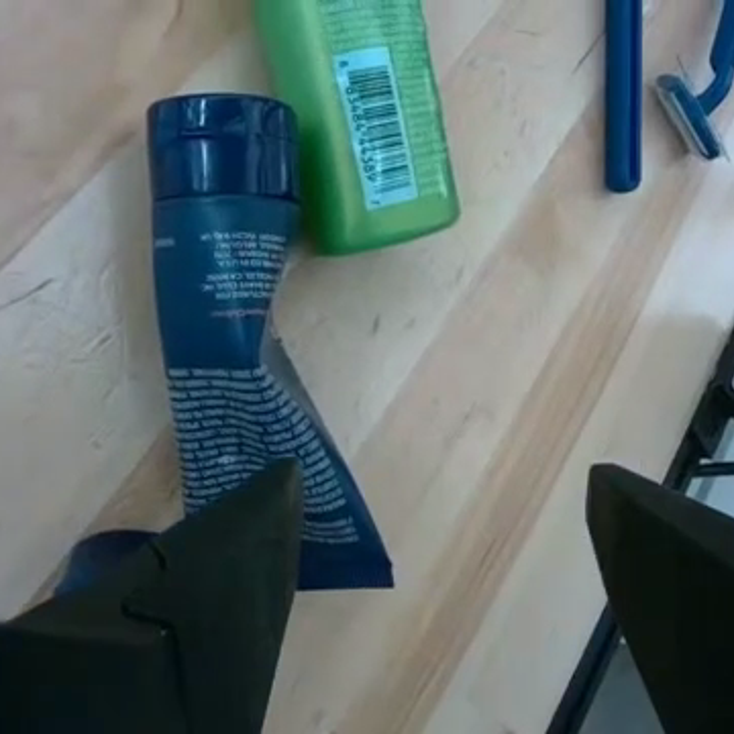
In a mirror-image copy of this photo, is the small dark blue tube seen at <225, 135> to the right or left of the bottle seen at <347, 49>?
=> right
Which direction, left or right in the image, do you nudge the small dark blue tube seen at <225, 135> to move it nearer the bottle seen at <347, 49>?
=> right
